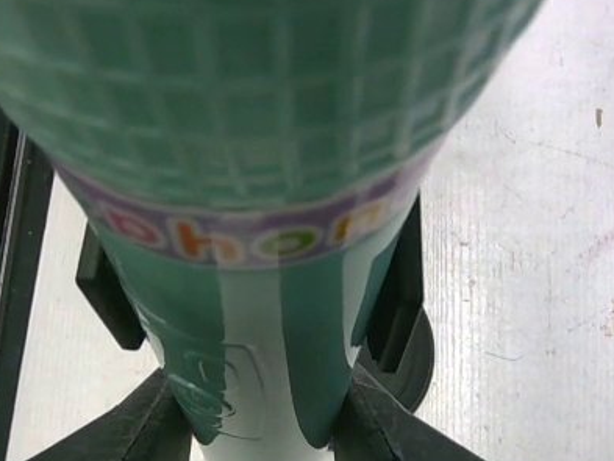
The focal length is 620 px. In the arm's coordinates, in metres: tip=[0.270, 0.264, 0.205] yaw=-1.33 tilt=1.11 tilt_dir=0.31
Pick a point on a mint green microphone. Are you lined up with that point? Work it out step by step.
Mint green microphone: at (241, 94)
Spot straight below the gripper: (262, 376)
Gap right in the picture ~ 0.016 m (as if seen from straight overhead; perspective puts the point's pixel left of the landing spot)
Gap up in the picture ~ 0.008 m
Picture right, in the arm's axes = (cos(yaw), sin(yaw)) = (cos(-1.33), sin(-1.33)) = (0.238, -0.971)
Picture up, in the arm's axes = (-sin(yaw), cos(yaw)) = (0.971, 0.238)
Move = gap right * picture right + gap up * picture up = 0.016 * (0.238, -0.971) + 0.008 * (0.971, 0.238) = (0.012, -0.014) m
Target = tip + move = (0.270, 0.264) + (0.012, -0.014) = (0.282, 0.250) m
Distance to move = sqrt(0.012**2 + (-0.014)**2) = 0.018 m
Lined up (within 0.02 m)? 0.018 < 0.02, so yes
